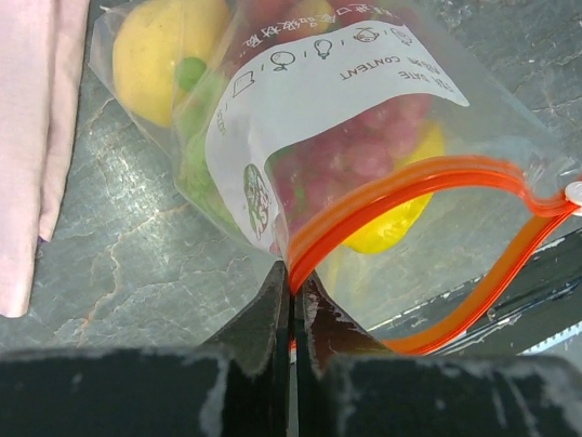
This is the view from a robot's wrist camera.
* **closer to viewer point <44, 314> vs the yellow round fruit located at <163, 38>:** The yellow round fruit located at <163, 38>
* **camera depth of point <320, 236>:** 0.118 metres
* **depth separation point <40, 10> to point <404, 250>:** 0.135 metres
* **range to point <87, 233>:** 0.327 metres
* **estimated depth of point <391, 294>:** 0.406 metres
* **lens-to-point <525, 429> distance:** 0.030 metres
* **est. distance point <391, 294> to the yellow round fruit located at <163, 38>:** 0.298 metres
